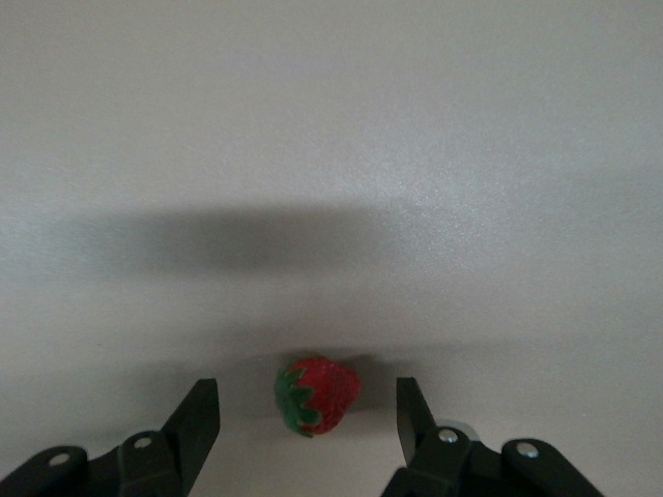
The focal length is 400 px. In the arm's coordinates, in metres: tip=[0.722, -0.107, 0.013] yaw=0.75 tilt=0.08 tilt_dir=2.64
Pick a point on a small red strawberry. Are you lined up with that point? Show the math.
Small red strawberry: at (316, 388)
Where the gripper would land: (307, 395)
Offset right in the image: about 0.003 m
Offset up in the image: about 0.005 m
Image right, in the arm's axes = (cos(yaw), sin(yaw)) = (cos(0.75), sin(0.75)) = (0.732, 0.682)
Image up, in the arm's axes = (-sin(yaw), cos(yaw)) = (-0.682, 0.732)
Move = offset right * image right + offset up * image up = 0.003 * (0.732, 0.682) + 0.005 * (-0.682, 0.732) = (-0.001, 0.006) m
Goal = tip + move = (0.722, -0.107) + (-0.001, 0.006) = (0.721, -0.101) m
Distance to move = sqrt((-0.001)^2 + 0.006^2) = 0.006 m
Lined up (within 0.02 m)? 0.006 < 0.02, so yes
